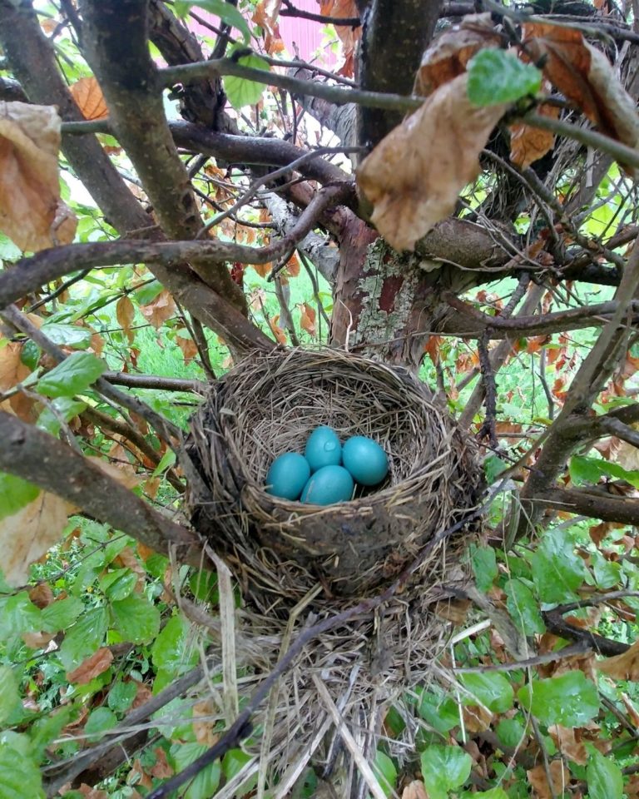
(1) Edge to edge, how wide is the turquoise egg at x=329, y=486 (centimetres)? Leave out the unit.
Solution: 1.7
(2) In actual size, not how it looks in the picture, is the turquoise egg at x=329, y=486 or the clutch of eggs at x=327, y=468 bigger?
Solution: clutch of eggs
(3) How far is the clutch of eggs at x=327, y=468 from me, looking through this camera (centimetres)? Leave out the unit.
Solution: 30.4
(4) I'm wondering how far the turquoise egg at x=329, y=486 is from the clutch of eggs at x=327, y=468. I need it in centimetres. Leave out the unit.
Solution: 1.2
